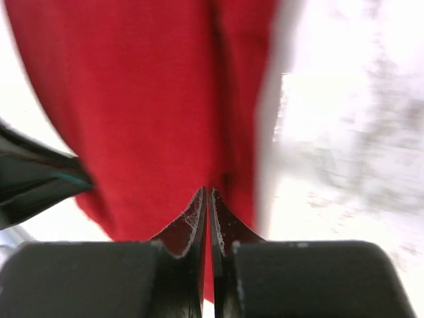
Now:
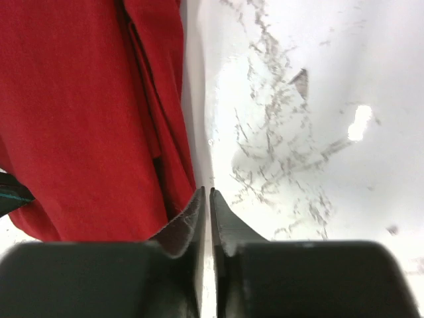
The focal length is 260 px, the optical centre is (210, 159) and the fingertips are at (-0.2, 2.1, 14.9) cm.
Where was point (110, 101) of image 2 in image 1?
[189, 112]
